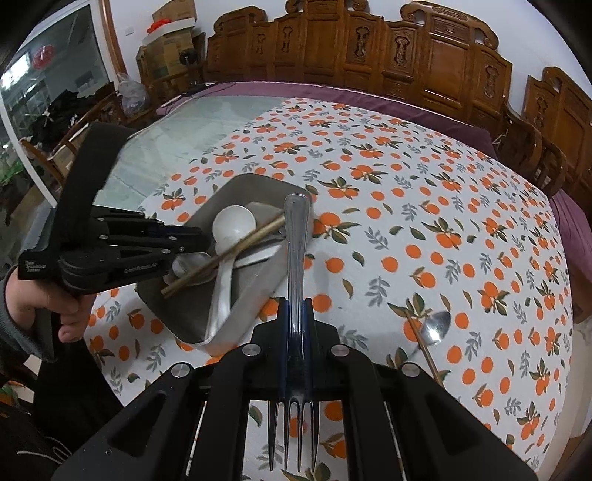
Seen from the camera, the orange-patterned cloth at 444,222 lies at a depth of 28 cm.
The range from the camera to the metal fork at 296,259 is 14 cm.
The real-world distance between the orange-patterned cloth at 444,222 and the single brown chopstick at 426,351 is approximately 19 cm.
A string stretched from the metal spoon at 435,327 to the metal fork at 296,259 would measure 17 cm.
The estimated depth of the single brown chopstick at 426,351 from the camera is 19 cm.
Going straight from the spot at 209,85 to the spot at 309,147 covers 157 cm.
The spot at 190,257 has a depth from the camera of 25 cm.
